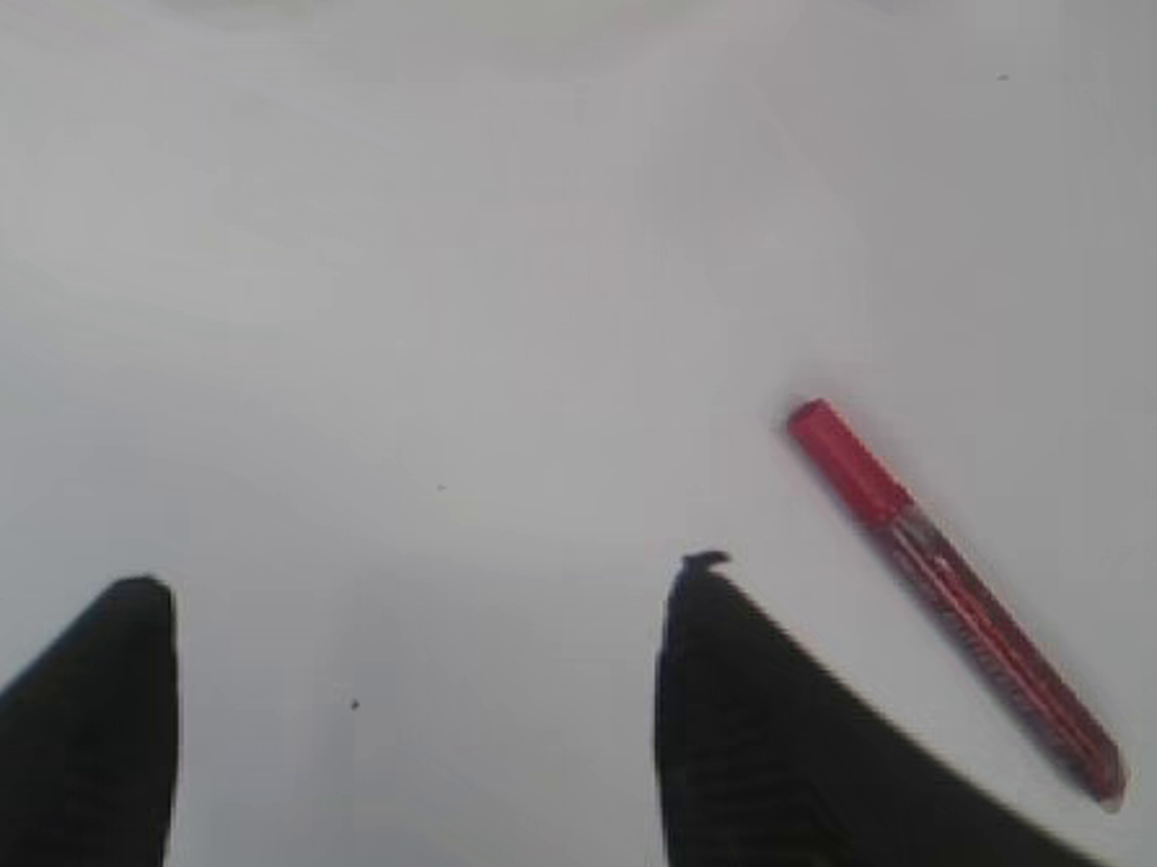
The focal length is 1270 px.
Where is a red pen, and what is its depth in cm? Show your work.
Position in the image: (961, 604)
Edge pixels: (800, 406), (1122, 795)
Size in pixels = √((1122 − 800)² + (795 − 406)²) = 505 px
Real size ≈ 13.1 cm
Depth = focal length × real size / size in pixels = 1270 × 13.1 / 505 = 32.9 cm
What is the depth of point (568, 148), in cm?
32.1
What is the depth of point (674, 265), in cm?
32.3
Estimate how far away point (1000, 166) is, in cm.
33.6
